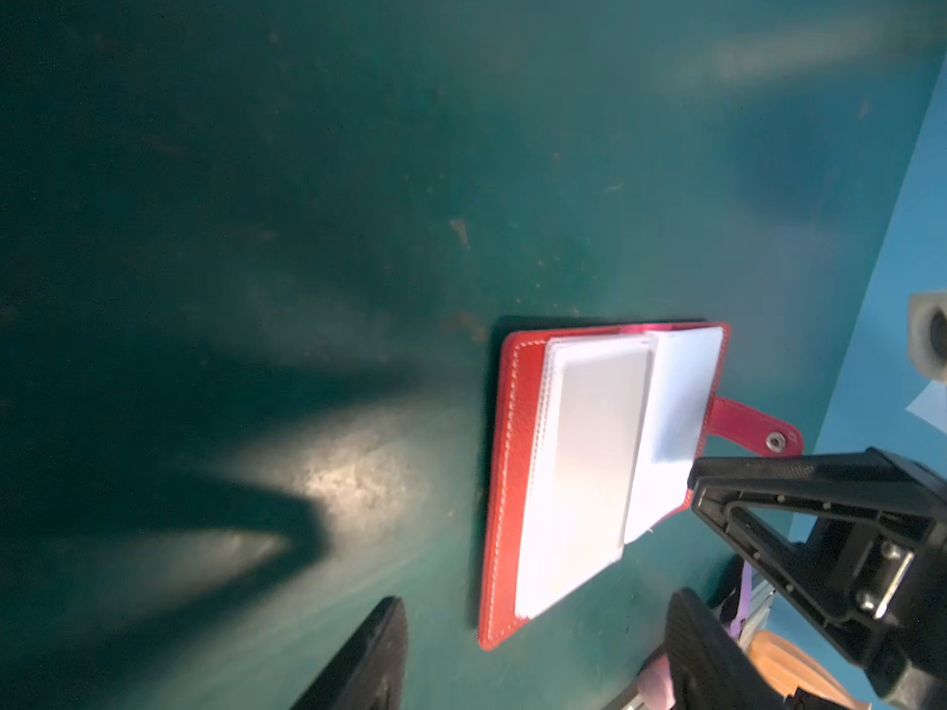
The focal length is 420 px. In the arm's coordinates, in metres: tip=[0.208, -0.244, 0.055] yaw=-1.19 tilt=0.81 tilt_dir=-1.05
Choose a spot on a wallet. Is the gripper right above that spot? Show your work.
Wallet: pixel (610, 411)
Spot straight below the gripper: (434, 504)
Offset right in the picture ≈ 0.072 m
Offset up in the picture ≈ 0.003 m
Picture right, in the arm's axes = (cos(yaw), sin(yaw)) = (cos(-1.19), sin(-1.19)) = (0.372, -0.928)
Picture up, in the arm's axes = (-sin(yaw), cos(yaw)) = (0.928, 0.372)
Move = offset right · picture right + offset up · picture up = 0.072 · (0.372, -0.928) + 0.003 · (0.928, 0.372) = (0.030, -0.066) m
Target = tip + move = (0.208, -0.244) + (0.030, -0.066) = (0.238, -0.310) m
Length of the move = √(0.030² + (-0.066)²) = 0.072 m
Lined up (within 0.02 m)? 0.072 ≥ 0.02, so no
